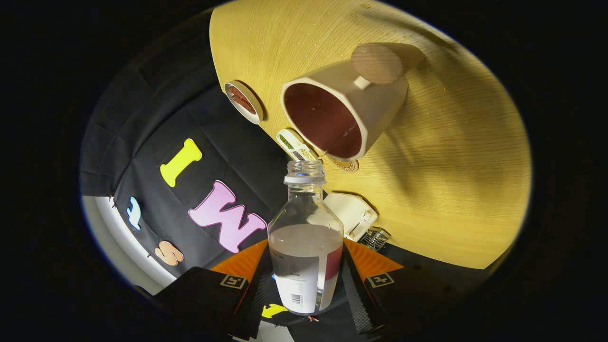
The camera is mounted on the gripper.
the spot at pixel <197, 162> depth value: 65.1cm
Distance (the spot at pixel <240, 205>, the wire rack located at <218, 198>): no wire rack visible
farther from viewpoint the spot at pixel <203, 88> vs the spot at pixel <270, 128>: the spot at pixel <203, 88>
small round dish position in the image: <243, 102>
